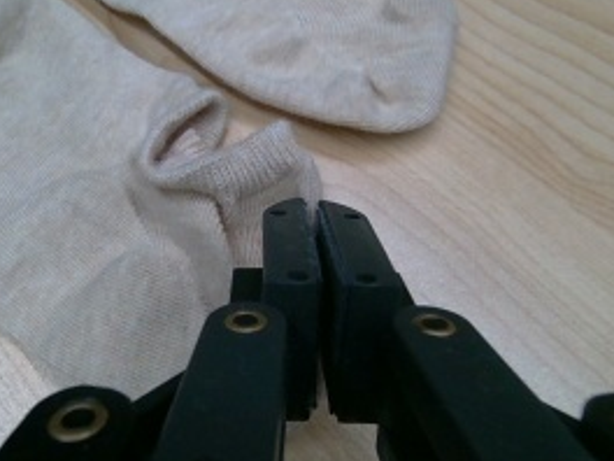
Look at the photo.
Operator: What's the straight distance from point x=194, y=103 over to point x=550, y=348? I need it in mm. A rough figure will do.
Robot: About 100 mm apart.
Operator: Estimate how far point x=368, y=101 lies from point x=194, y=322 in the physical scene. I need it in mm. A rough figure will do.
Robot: They're about 84 mm apart.
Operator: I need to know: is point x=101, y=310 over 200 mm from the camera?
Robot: No
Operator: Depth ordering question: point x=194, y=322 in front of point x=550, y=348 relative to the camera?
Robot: Yes
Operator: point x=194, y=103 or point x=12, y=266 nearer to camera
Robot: Point x=12, y=266, I think.
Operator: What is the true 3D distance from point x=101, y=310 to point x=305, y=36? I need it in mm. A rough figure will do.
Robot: Just about 104 mm.
